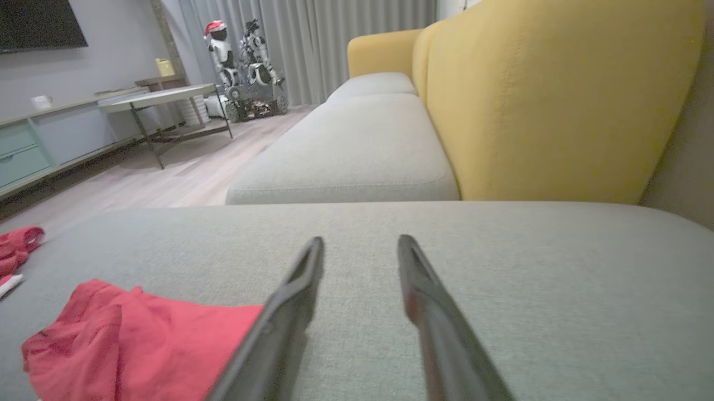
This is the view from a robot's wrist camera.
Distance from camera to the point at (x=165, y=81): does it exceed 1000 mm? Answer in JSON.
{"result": true}
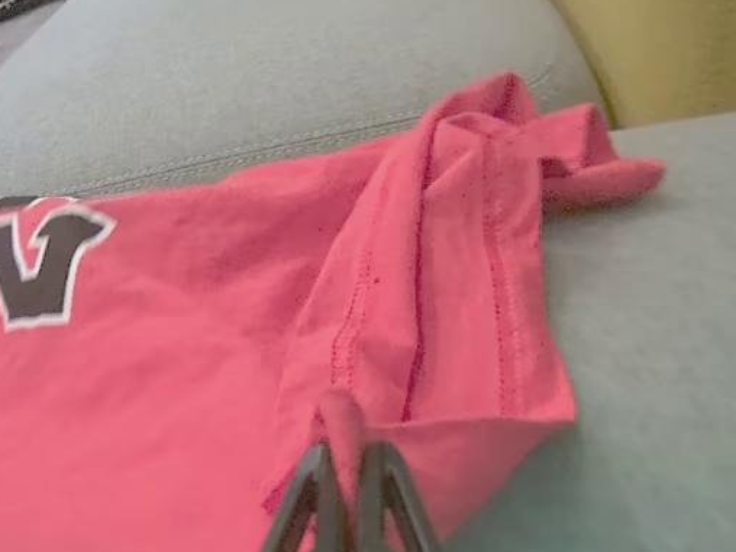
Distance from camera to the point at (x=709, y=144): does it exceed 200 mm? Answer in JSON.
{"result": true}
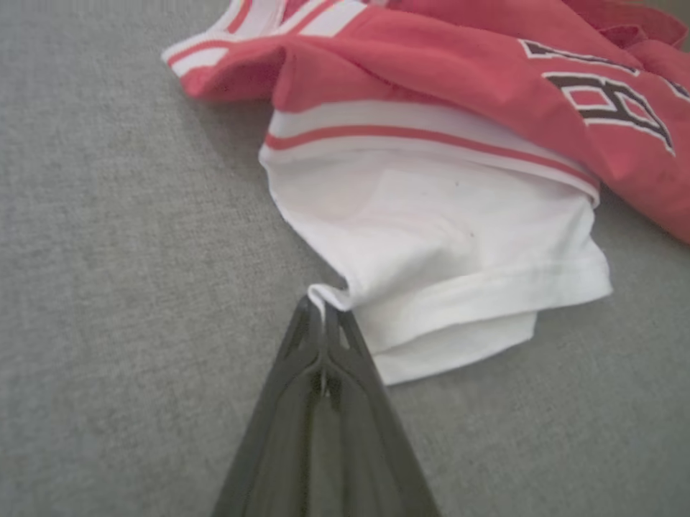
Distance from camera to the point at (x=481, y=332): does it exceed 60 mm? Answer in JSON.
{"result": true}
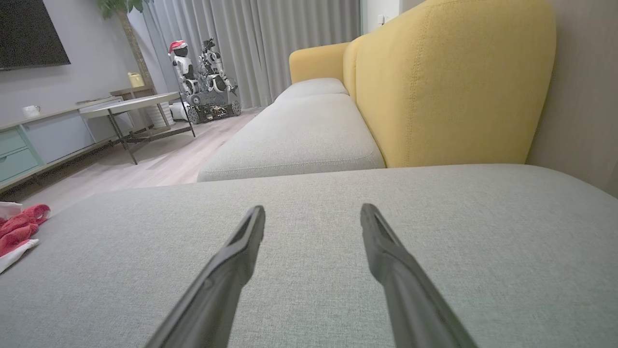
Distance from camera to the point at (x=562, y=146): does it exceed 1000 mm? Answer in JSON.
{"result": false}
